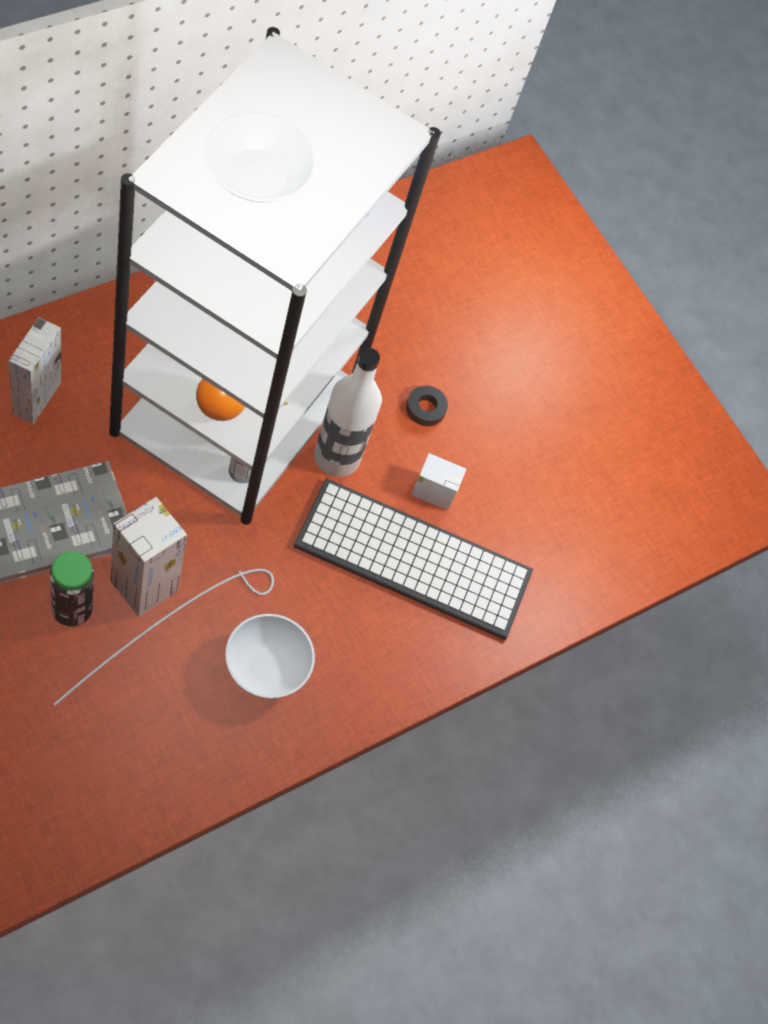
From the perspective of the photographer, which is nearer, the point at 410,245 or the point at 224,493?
the point at 224,493

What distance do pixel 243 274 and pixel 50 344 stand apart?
41.6 centimetres

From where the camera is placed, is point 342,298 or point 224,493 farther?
point 224,493

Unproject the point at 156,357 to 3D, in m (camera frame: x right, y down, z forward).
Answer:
(-0.338, -0.230, 2.263)

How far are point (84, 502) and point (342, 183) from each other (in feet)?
2.287

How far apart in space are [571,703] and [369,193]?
1.409 m

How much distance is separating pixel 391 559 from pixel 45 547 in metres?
0.523

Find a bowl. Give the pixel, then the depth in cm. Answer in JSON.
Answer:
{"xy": [270, 656], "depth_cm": 226.1}

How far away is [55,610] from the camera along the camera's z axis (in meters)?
2.192

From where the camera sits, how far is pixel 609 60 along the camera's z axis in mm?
3788

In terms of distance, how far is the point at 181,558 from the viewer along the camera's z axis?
2.173 metres

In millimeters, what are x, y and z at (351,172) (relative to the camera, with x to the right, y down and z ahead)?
(-41, -423, 1897)

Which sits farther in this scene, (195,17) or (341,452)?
(341,452)

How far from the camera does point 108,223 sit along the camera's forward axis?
98.10 inches

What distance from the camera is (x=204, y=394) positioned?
218.4 cm

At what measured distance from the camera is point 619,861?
9.431 feet

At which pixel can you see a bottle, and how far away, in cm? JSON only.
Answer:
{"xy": [349, 418], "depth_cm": 225.7}

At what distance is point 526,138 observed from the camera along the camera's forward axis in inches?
110.45

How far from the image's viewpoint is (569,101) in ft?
12.150
